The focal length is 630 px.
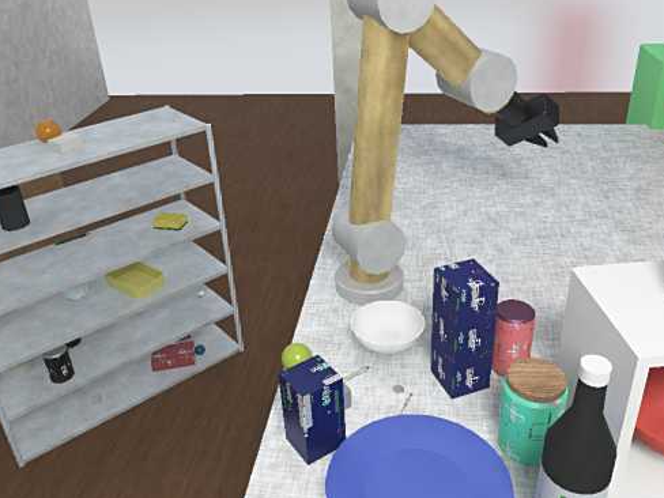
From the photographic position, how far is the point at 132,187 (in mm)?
2025

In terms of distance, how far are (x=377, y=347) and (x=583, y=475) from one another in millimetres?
469

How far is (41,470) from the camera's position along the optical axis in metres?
1.976

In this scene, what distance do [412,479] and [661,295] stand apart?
42.0cm

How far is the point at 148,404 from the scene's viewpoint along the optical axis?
2199mm

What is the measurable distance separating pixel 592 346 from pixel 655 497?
219 millimetres

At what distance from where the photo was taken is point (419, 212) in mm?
1618

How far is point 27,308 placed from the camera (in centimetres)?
209.0

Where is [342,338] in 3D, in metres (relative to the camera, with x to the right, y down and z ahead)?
(0.019, 0.167, 1.192)

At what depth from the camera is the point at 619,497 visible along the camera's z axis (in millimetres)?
847

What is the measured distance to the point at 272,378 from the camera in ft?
7.483

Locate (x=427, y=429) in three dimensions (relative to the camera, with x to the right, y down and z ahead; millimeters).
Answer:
(146, 274, 969)

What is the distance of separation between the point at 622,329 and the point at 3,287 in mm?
1721

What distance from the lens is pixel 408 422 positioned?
979 millimetres

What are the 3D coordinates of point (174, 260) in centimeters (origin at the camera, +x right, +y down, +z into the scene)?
(-57.2, 4.2, 231.0)

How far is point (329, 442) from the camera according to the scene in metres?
0.945
